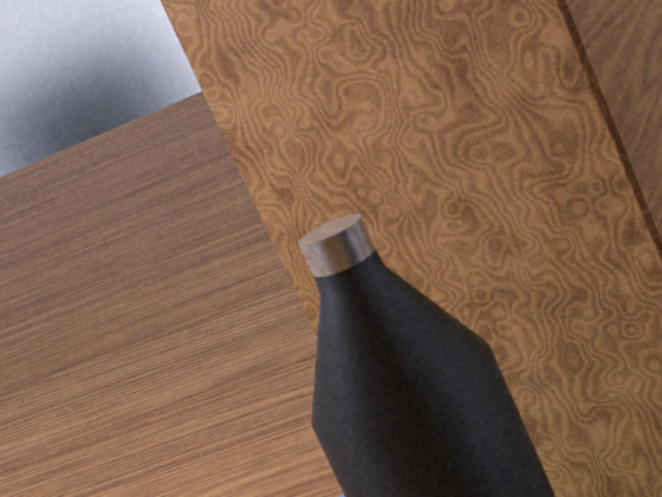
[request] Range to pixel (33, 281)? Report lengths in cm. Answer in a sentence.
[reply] The estimated depth of pixel (33, 281) from the camera is 283.0 centimeters.
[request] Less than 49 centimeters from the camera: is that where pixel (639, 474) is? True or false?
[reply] false
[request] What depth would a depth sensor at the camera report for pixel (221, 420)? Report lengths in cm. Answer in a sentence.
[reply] Relative to the camera, pixel (221, 420) sits at a depth of 145.2 centimeters.
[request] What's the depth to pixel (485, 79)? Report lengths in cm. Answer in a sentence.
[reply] Pixel (485, 79) sits 70.9 centimeters from the camera.
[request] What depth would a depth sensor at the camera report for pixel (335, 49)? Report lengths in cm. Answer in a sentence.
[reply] The range from the camera to pixel (335, 49) is 73.2 centimeters.
